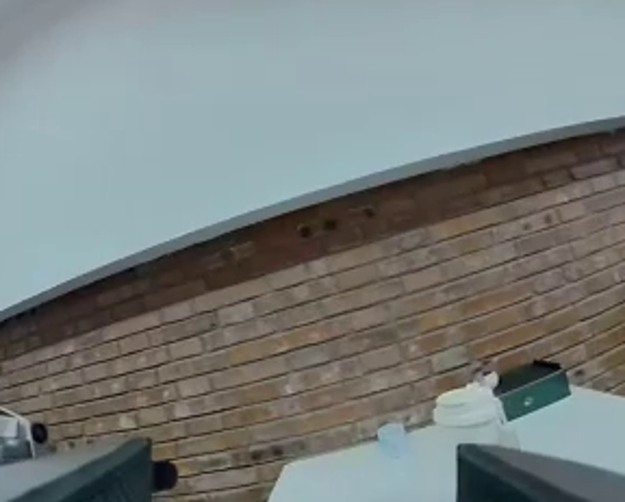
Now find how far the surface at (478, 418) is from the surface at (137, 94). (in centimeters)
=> The surface at (137, 94) and the surface at (478, 418) sit about 119.6 cm from each other.
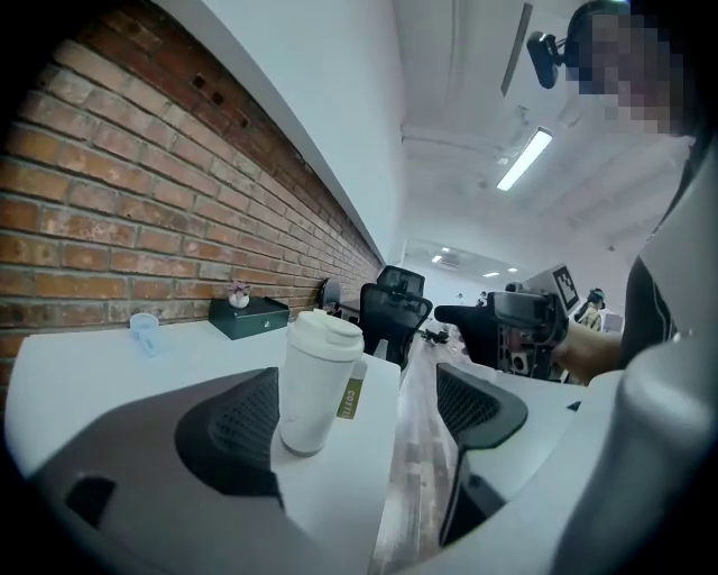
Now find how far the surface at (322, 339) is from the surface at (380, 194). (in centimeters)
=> The surface at (380, 194) and the surface at (322, 339) sit about 151.8 cm from each other.
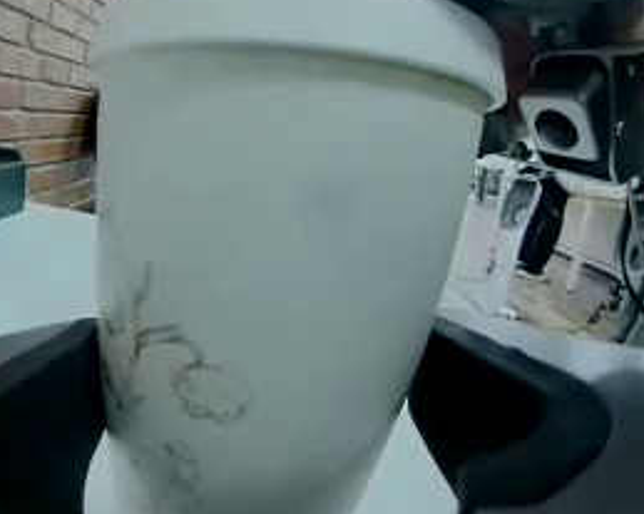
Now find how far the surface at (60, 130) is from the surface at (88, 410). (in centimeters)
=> The surface at (88, 410) and the surface at (60, 130) sit about 83.6 cm from each other.
